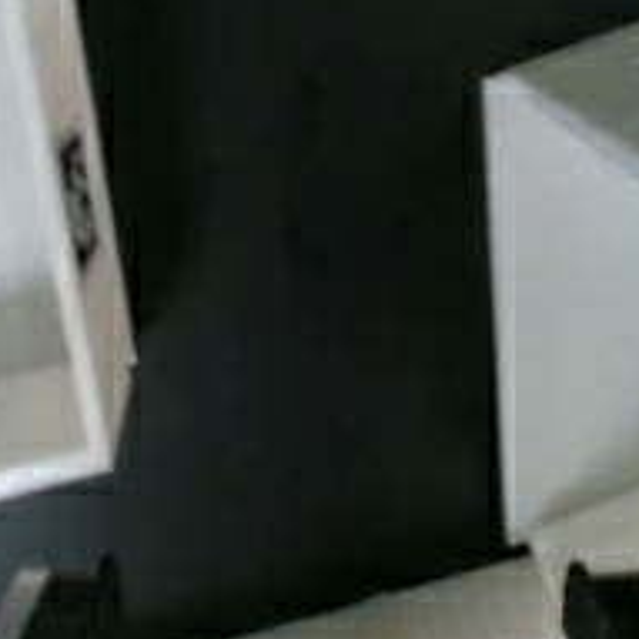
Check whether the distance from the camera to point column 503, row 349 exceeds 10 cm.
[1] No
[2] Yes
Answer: [2] Yes
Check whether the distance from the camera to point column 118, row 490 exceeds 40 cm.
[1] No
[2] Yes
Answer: [1] No
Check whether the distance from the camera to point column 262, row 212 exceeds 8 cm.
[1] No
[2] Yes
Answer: [2] Yes
